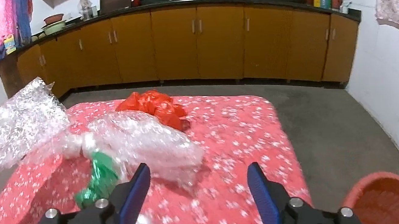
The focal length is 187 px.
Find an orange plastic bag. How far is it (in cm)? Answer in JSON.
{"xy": [155, 107], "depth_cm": 30.3}
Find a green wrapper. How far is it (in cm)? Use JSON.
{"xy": [98, 180], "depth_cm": 18.9}
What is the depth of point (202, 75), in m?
1.599
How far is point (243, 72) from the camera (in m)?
1.546
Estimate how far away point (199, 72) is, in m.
1.579
